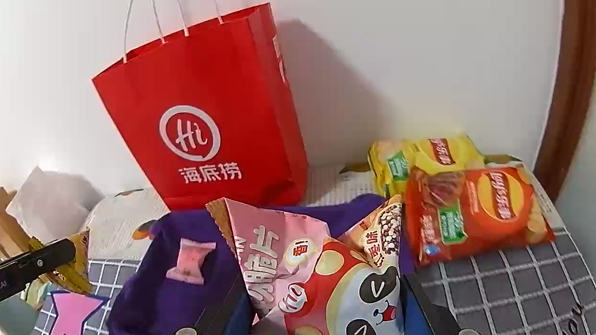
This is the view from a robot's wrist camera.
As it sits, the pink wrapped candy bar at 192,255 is 26 millimetres tall.
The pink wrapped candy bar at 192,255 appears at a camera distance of 354 millimetres.
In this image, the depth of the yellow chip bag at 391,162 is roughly 386 millimetres.
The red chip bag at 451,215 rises 70 millimetres from the table.
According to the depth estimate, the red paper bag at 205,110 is 299 millimetres from the camera.
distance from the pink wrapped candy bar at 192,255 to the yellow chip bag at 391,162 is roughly 293 millimetres
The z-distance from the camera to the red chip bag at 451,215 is 312 millimetres.
